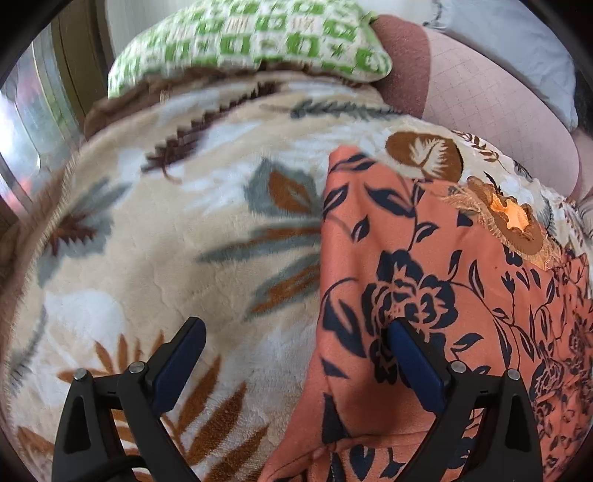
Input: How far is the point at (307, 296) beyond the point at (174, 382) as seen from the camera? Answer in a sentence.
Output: The point at (307, 296) is more remote from the camera than the point at (174, 382) by 6.0 cm.
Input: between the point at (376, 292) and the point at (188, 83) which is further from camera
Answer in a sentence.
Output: Comparing how far the point at (376, 292) and the point at (188, 83) are from the camera, the farther is the point at (188, 83).
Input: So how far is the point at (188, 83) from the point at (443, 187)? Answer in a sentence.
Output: Measured in 3D, the distance from the point at (188, 83) to the point at (443, 187) is 33.1 cm.
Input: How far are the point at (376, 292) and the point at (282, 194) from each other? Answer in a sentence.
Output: Measured in 3D, the distance from the point at (376, 292) to the point at (282, 194) is 10.3 cm.
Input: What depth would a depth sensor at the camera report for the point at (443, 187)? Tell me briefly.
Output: The point at (443, 187) sits 17.7 cm from the camera.
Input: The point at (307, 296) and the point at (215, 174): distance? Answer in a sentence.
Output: A string stretched from the point at (307, 296) to the point at (215, 174) would measure 12.8 cm.
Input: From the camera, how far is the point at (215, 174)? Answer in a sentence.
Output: Looking through the camera, the point at (215, 174) is about 17.7 cm away.
